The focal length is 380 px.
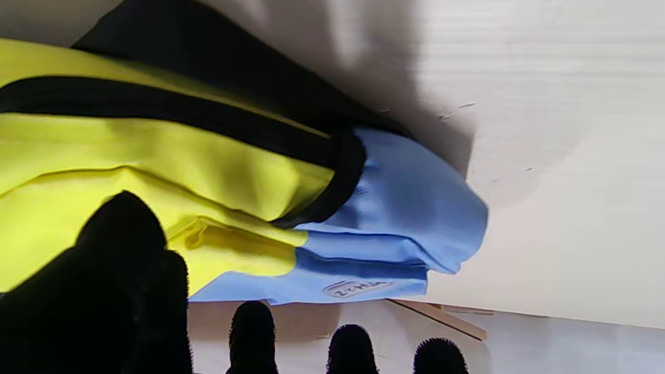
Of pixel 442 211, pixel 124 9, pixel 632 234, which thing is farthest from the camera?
pixel 632 234

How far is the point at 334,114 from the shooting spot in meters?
0.175

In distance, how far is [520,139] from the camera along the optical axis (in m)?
0.204

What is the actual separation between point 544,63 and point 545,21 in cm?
2.1

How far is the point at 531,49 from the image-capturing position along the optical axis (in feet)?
0.506

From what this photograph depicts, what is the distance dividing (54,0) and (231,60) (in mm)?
76

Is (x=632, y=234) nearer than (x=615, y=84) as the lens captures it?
No

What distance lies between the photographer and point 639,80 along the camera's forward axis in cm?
16.5

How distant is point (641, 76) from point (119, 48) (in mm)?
197

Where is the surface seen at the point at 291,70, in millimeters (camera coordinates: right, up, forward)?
(-18, 49, 163)

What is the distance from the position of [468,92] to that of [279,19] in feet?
0.283

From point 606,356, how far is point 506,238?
486mm

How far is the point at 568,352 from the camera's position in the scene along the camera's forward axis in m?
0.649

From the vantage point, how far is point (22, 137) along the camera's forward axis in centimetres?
11.6

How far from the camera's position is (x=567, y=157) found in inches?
8.54

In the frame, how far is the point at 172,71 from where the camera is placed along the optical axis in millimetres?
143

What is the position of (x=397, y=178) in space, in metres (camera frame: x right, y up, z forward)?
(0.027, 0.003, 0.173)

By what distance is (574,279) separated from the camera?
41.2 cm

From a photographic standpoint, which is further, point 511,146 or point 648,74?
point 511,146

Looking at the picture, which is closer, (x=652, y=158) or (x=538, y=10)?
(x=538, y=10)

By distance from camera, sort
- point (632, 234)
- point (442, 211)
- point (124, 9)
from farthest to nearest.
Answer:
point (632, 234) > point (442, 211) > point (124, 9)

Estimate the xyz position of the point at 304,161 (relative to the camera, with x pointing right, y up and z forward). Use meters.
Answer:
(-0.011, 0.010, 0.149)
